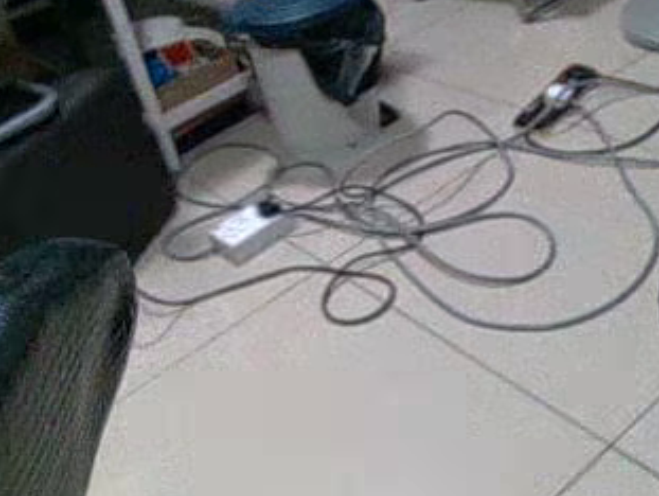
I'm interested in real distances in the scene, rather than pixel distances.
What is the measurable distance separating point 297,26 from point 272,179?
311mm

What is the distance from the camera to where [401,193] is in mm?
1505

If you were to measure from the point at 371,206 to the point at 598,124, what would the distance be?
0.435 m

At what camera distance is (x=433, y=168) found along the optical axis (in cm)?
154.4

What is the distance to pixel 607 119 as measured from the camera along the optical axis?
60.75 inches

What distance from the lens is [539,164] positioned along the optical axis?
148.2 centimetres

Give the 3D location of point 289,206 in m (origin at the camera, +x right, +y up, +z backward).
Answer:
(-0.071, 0.074, -1.544)

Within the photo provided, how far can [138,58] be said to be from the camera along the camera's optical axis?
1.606 m

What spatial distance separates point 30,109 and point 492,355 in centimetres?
76.8

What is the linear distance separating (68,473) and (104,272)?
0.021 meters

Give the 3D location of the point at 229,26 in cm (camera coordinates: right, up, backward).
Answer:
(-17.6, 39.4, -153.1)

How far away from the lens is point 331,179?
1.597 m

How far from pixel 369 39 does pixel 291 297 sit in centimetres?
48.6

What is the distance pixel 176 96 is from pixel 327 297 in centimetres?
60.5

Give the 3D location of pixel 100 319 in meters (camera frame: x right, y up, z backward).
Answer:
(-0.025, -0.008, -0.094)

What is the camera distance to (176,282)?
1450 mm

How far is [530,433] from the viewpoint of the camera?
3.430 ft

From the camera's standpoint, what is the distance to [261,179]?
5.426ft
